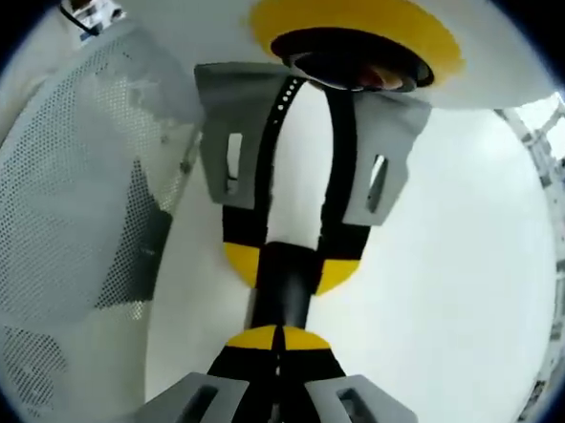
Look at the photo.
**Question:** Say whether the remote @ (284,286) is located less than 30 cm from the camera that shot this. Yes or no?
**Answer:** Yes.

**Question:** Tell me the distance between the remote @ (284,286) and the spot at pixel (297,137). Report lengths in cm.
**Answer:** 14.0

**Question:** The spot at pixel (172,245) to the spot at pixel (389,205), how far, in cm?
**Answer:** 15.5

